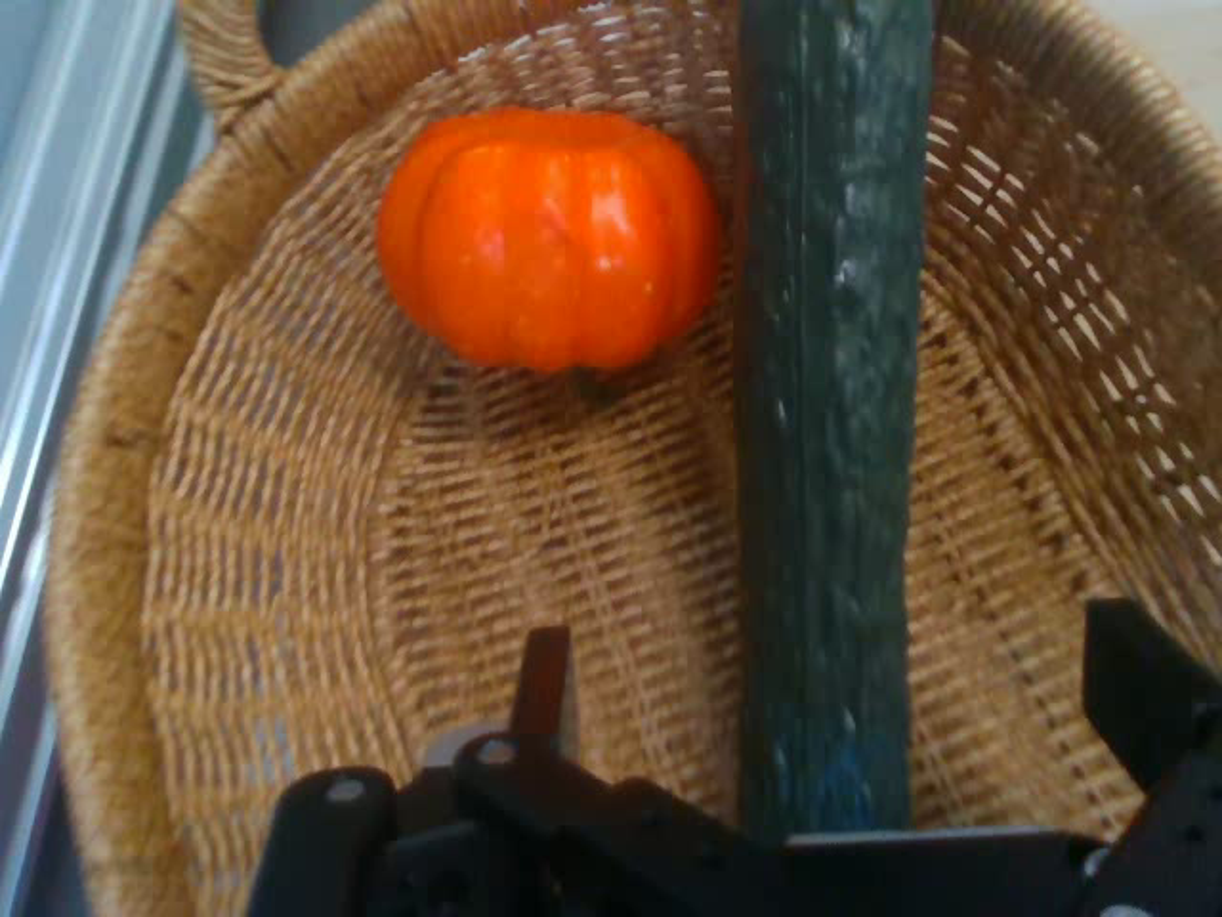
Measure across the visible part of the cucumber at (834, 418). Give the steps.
True size ≈ 3.5 cm
Endpoints: (735, 416), (913, 421)
Size in pixels = sqrt((913 - 735)^2 + (421 - 416)^2) = 178 px
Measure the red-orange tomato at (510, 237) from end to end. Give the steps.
True size ≈ 7.8 cm
Endpoints: (377, 230), (715, 250)
Size in pixels = sqrt((715 - 377)^2 + (250 - 230)^2) = 339 px
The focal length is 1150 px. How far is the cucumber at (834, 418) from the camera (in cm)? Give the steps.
Depth = focal length * true size / size in pixels = 1150 * 3.5 / 178 = 22.6 cm
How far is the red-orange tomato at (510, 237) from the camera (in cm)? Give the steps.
Depth = focal length * true size / size in pixels = 1150 * 7.8 / 339 = 26.5 cm
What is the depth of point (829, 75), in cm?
21.7
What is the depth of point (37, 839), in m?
0.39
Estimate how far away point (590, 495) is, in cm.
30.2
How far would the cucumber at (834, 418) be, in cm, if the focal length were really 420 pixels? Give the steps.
Depth = focal length * true size / size in pixels = 420 * 3.5 / 178 = 8.3 cm
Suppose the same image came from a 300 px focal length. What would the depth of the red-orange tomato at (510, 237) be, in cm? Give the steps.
Depth = focal length * true size / size in pixels = 300 * 7.8 / 339 = 6.9 cm
